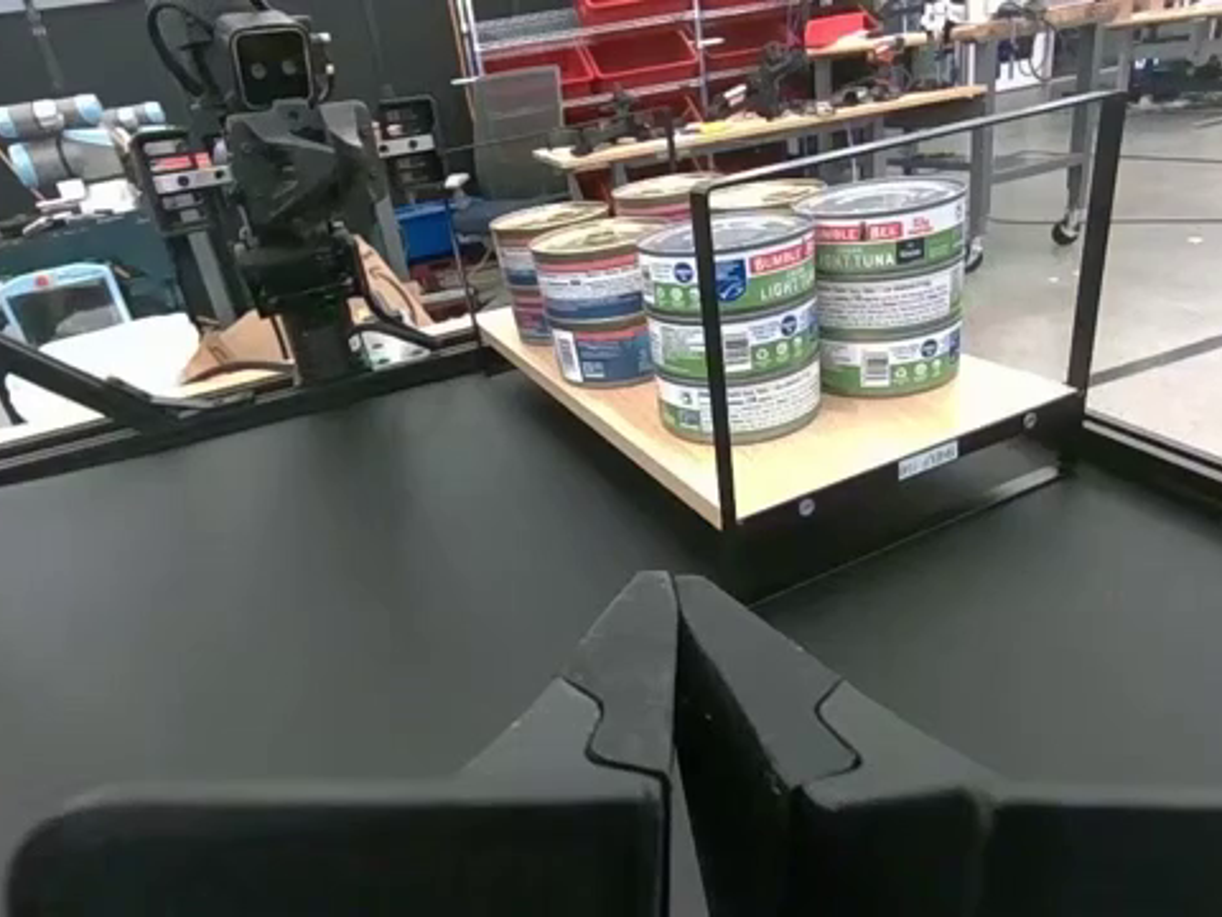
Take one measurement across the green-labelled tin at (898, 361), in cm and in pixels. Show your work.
Real size ~ 6.8 cm
Opposite edges: (824, 373), (958, 353)
Size in pixels = sqrt((958 - 824)**2 + (373 - 353)**2) = 135 px
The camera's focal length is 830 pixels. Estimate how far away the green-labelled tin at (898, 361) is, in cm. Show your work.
Distance = focal length * real size / size in pixels = 830 * 6.8 / 135 = 41.8 cm
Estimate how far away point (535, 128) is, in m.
3.47
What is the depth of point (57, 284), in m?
2.43
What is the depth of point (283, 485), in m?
0.55
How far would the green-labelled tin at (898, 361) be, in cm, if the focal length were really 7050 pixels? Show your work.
Distance = focal length * real size / size in pixels = 7050 * 6.8 / 135 = 355.1 cm
